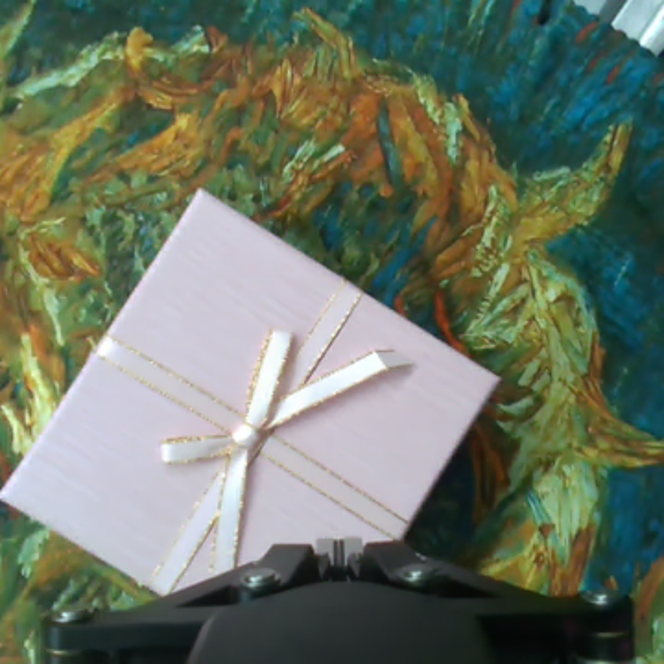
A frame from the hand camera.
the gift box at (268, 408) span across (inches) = 5.9
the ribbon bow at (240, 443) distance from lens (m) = 0.341
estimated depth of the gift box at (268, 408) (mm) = 341
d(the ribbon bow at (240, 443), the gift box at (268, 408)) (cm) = 1.8
